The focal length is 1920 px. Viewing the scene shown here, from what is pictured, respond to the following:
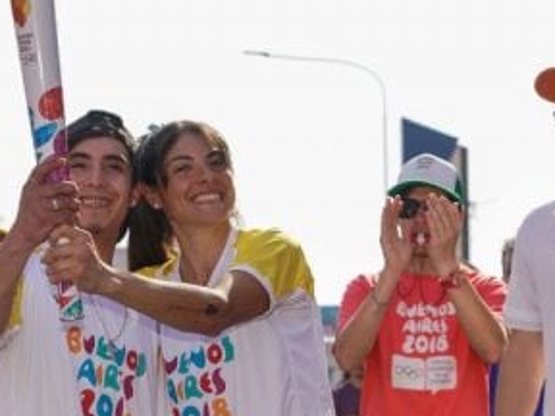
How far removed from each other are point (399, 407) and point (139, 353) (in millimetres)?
2750

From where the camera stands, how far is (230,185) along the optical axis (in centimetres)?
595

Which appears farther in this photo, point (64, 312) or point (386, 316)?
point (386, 316)

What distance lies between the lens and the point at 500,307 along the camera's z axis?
8.33 meters

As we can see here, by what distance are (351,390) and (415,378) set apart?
8.81 meters

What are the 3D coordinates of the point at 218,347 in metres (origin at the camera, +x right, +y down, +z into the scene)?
(-0.18, 0.42, 5.80)

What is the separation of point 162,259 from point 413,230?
217cm

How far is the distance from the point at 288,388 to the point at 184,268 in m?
0.52

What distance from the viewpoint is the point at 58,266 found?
4893 millimetres

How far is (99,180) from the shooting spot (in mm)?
5469

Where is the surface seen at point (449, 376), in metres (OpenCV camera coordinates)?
(0.72, 0.71, 8.05)

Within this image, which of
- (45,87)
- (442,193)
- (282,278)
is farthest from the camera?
(442,193)

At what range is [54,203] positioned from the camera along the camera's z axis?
487 cm

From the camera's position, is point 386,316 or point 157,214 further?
point 386,316

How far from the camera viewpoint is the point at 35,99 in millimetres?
4868

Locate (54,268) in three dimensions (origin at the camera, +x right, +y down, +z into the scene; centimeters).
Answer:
(-57, 16, 490)

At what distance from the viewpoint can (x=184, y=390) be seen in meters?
5.79

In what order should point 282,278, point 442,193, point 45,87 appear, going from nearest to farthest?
point 45,87 → point 282,278 → point 442,193

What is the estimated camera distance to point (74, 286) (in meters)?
5.17

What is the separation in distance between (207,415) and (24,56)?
145cm

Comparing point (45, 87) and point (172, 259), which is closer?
point (45, 87)

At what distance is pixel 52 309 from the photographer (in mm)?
5175

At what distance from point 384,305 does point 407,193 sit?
52 cm
